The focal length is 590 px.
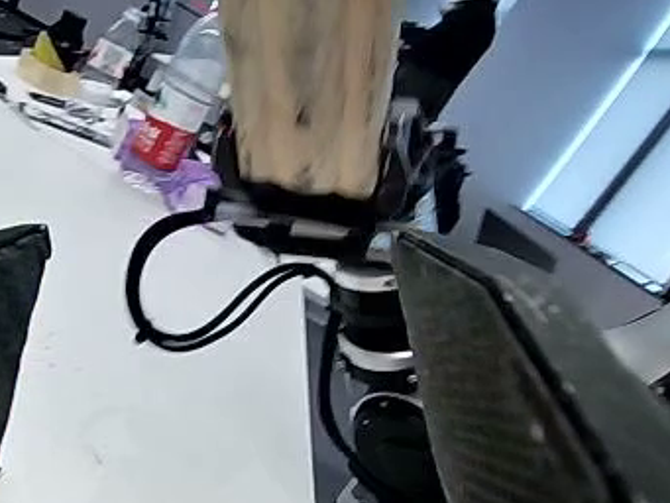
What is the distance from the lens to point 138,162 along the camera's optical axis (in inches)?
34.44

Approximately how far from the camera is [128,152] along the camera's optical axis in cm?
87.4

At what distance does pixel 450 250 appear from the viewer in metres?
0.086

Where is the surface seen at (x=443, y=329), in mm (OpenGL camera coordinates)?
(14, -10, -84)

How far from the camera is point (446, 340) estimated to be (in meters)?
0.083

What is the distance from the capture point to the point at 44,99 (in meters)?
0.911

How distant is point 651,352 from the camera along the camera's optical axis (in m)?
0.352

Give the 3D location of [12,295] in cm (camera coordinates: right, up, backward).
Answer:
(-4.8, -0.7, -8.3)

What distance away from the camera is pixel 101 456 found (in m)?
0.388

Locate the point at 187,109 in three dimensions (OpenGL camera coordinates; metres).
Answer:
(-0.221, 0.215, -0.861)

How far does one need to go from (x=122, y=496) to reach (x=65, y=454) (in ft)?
0.149

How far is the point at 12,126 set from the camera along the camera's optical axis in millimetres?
775

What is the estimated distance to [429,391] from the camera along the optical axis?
0.298 feet
